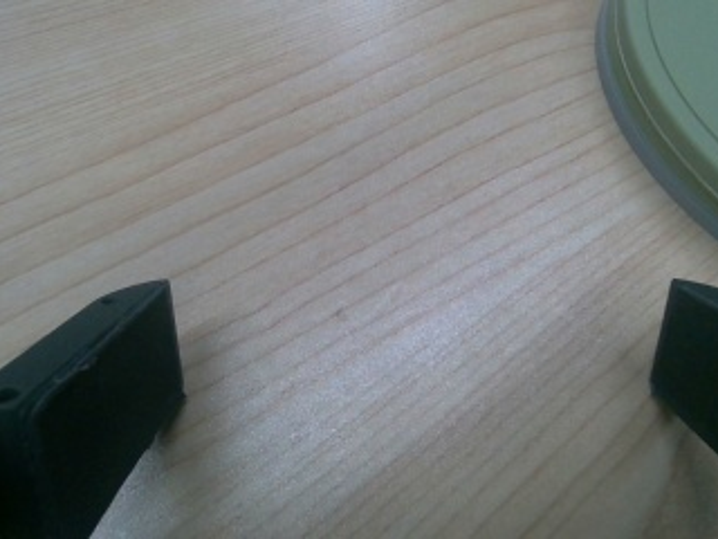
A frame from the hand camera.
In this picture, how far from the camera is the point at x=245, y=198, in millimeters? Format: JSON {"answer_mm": 115}
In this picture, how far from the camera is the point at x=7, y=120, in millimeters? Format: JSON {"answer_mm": 128}
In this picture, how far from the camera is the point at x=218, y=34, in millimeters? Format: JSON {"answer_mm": 141}
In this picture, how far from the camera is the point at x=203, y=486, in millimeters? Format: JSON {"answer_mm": 88}
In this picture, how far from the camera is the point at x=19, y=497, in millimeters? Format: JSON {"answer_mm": 54}
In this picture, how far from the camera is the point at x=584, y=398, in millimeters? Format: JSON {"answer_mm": 94}
